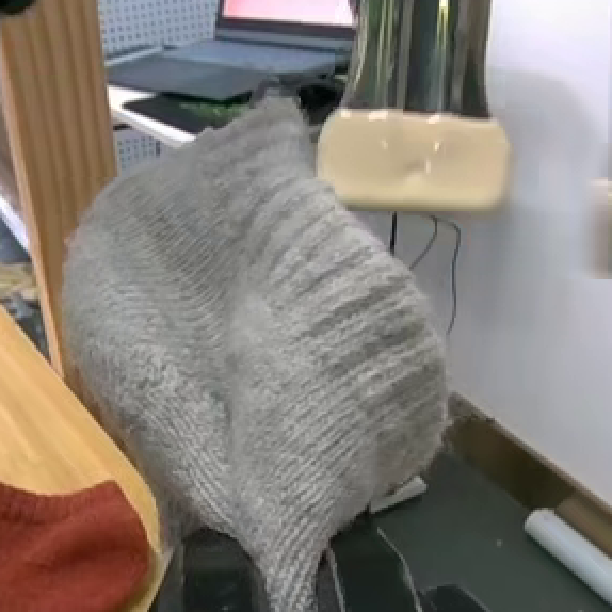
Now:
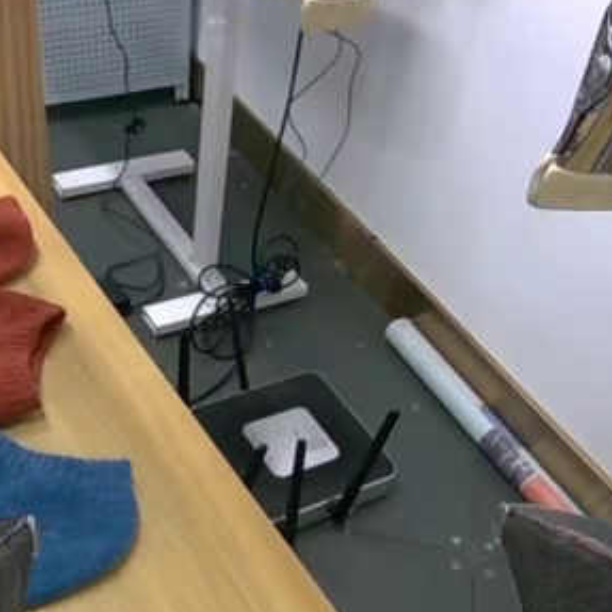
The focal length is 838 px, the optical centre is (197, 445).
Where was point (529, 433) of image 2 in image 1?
out of view
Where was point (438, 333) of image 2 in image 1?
[588, 521]
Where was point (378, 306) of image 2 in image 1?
[509, 496]
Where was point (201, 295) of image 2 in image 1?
hidden
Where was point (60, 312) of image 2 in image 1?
out of view
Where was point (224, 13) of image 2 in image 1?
hidden
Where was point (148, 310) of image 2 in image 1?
hidden
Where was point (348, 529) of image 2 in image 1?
out of view
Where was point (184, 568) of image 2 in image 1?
out of view
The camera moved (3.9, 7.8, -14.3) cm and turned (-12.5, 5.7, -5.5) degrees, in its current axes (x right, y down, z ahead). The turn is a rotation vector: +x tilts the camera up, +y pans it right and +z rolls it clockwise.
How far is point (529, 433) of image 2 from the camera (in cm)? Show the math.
In image 1: out of view, so can't triangulate
Depth ≈ 122.7 cm
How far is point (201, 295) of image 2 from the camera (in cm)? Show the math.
In image 1: hidden, so can't triangulate
Depth ≈ 142.8 cm
